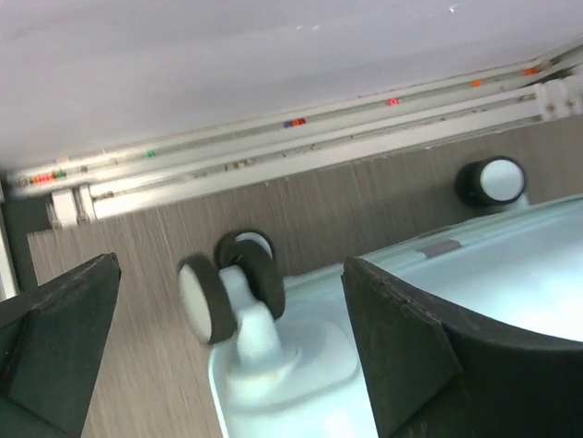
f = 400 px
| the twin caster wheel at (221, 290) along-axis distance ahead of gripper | 3.1cm. |
